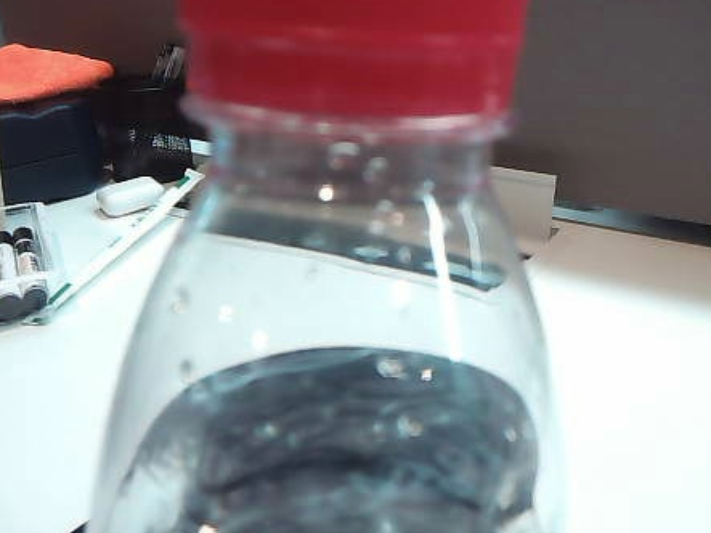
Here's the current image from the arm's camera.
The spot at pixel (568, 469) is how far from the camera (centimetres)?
That's 34.5 cm.
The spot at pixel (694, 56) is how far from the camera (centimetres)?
That's 48.9 cm.
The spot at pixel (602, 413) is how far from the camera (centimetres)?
That's 38.3 cm.
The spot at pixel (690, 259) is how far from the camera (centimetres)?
That's 55.7 cm.
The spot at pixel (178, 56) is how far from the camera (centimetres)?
That's 77.5 cm.
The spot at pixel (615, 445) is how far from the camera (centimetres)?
That's 35.8 cm.
